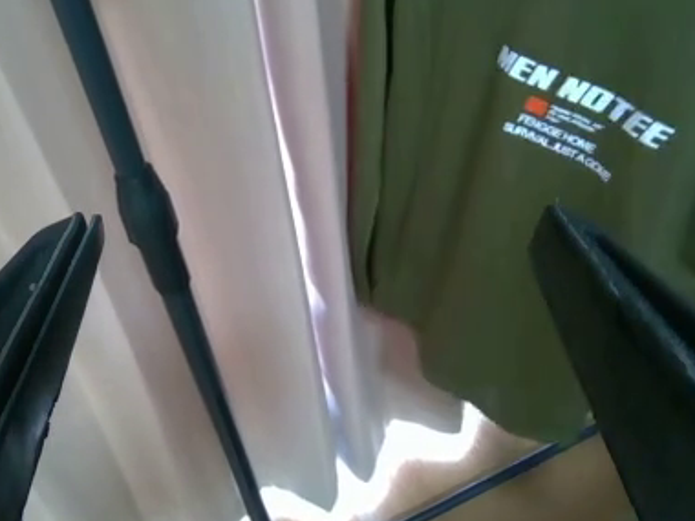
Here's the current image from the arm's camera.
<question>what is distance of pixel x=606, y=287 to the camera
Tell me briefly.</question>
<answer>About 5.4 inches from the camera.</answer>
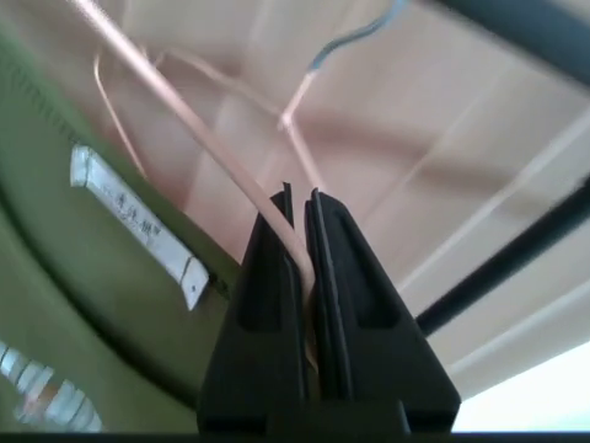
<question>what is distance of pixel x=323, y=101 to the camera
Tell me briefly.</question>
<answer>About 17.3 inches from the camera.</answer>
